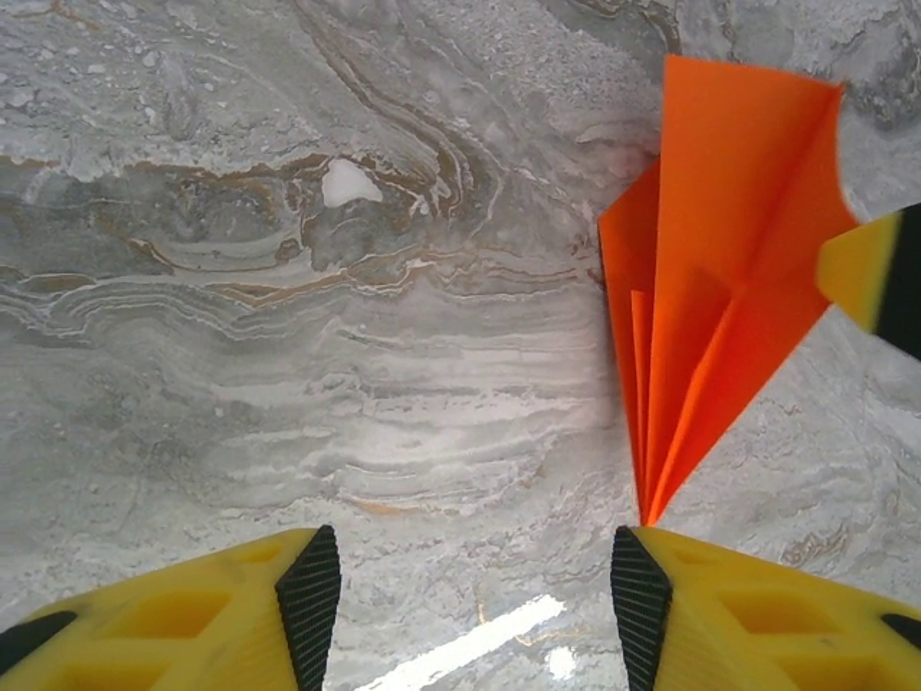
A grasp on the white fleck @ (347, 183) requires a jaw opening of about 1.8 centimeters.
From the lens, the white fleck @ (347, 183) is about 20.2 centimeters away.
